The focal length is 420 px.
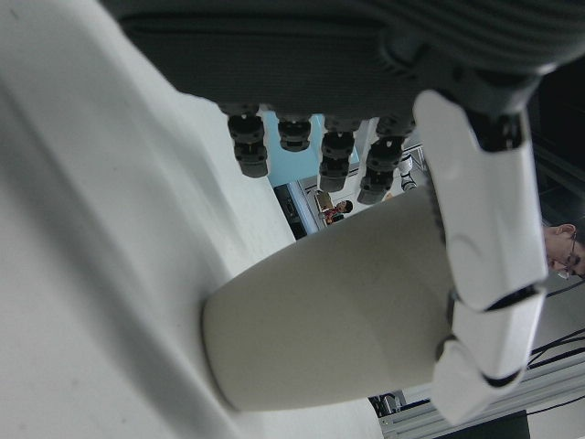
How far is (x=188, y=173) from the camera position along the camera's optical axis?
23.3 cm

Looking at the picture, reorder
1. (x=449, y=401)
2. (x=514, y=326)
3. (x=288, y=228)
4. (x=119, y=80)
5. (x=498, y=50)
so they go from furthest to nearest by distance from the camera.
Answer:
1. (x=288, y=228)
2. (x=119, y=80)
3. (x=449, y=401)
4. (x=514, y=326)
5. (x=498, y=50)

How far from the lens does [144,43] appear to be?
3.17 inches

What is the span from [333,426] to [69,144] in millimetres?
328

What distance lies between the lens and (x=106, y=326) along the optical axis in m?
0.114

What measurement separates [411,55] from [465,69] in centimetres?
1.1

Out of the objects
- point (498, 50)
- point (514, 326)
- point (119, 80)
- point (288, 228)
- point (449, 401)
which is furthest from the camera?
point (288, 228)

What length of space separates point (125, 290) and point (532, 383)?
0.819 metres

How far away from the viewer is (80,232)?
0.118 metres

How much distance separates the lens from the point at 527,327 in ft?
0.300

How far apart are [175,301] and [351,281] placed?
6.7 cm

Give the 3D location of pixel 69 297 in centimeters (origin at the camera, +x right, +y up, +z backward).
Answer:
(-5.5, -2.0, -10.4)

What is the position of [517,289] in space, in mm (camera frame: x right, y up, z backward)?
(45, -15, -86)

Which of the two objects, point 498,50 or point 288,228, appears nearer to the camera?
point 498,50

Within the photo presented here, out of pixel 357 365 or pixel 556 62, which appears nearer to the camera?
pixel 556 62

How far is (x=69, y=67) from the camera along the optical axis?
0.480ft

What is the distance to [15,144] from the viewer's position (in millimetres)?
105

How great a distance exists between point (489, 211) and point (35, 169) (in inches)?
4.25

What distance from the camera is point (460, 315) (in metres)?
0.101

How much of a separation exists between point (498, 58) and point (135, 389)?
0.381 feet

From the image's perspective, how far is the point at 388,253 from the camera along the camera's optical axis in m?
0.147

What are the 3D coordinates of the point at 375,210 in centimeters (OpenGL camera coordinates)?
(3.2, 0.3, -16.5)
